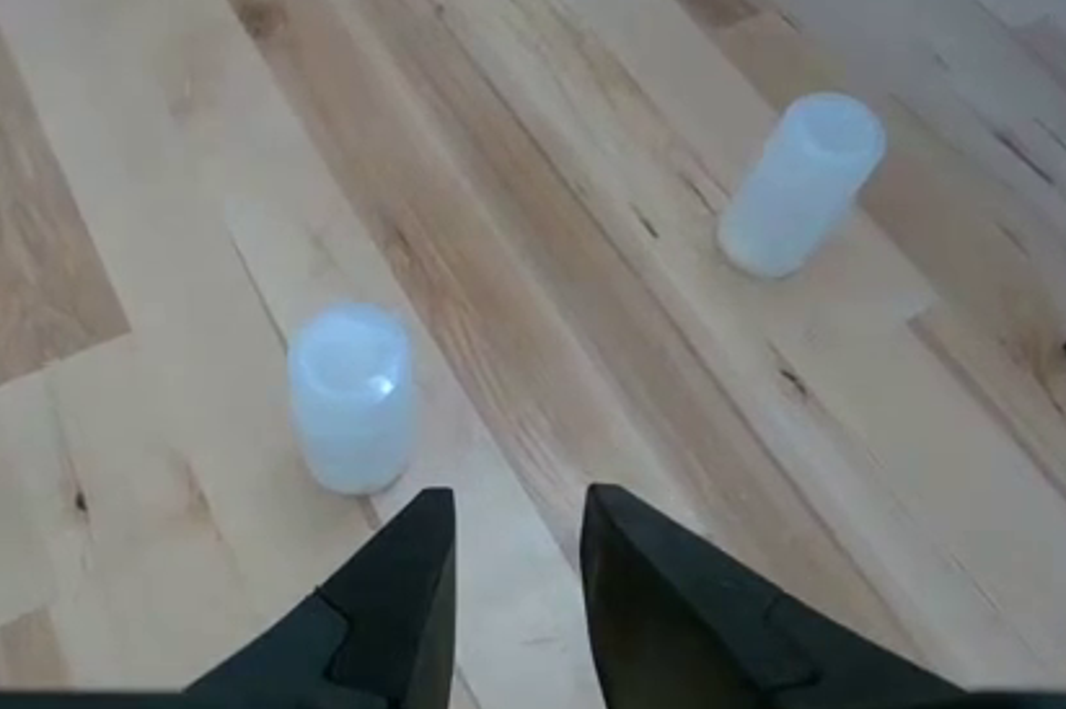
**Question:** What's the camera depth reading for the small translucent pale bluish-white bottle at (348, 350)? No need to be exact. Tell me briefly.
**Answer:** Its depth is about 8 inches.

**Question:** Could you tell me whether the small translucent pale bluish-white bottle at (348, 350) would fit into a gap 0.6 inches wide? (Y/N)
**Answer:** N.

